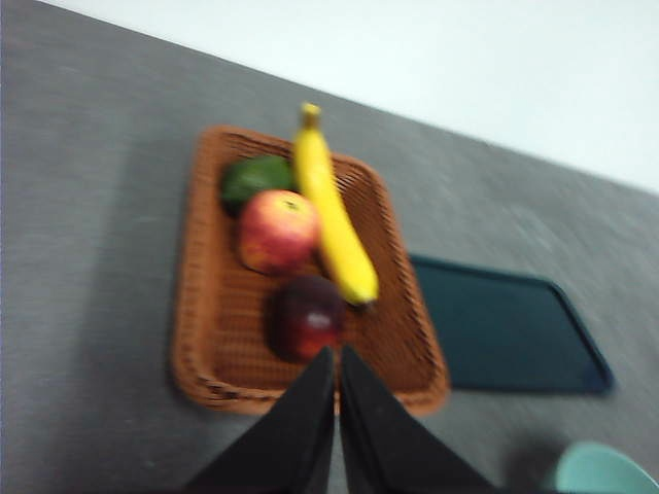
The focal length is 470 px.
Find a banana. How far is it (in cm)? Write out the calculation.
Pixel: (332, 210)
Edges: (300, 124), (362, 303)
Apparent size = sqrt((362 - 300)**2 + (303 - 124)**2) = 189 px
True size ~ 18.0 cm
Distance = focal length * true size / apparent size = 470 * 18.0 / 189 = 44.8 cm
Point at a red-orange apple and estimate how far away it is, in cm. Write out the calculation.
Pixel: (275, 228)
Edges: (278, 190), (278, 273)
Apparent size = 273 - 190 = 83 px
True size ~ 7.0 cm
Distance = focal length * true size / apparent size = 470 * 7.0 / 83 = 39.6 cm
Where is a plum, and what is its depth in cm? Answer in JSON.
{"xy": [306, 316], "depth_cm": 33.2}
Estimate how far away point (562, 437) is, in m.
0.44
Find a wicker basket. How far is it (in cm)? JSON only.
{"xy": [206, 381], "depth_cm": 27.1}
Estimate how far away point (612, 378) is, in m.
0.52
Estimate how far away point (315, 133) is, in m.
0.45
